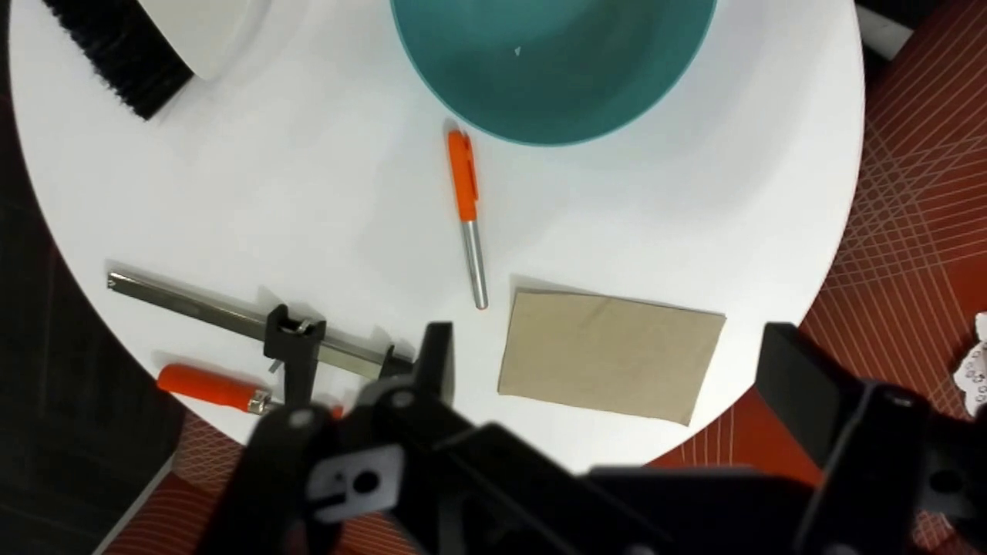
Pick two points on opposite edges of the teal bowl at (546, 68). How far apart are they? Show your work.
Physical size ≈ 14.7 cm
Opposite edges: (419, 72), (682, 72)
Apparent size = 682 - 419 = 263 px
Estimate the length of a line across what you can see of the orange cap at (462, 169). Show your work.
Physical size ≈ 6.4 cm
Opposite edges: (457, 131), (470, 220)
Apparent size = √((470 - 457)² + (220 - 131)²) = 90 px
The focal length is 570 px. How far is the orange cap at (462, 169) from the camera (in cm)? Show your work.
Depth = focal length × physical size / apparent size = 570 × 6.4 / 90 = 40.5 cm
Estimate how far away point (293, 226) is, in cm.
43.6
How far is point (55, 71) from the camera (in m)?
0.395
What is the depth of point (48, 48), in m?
0.388
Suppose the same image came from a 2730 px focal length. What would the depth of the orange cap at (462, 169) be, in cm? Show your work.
Depth = focal length × physical size / apparent size = 2730 × 6.4 / 90 = 194.1 cm
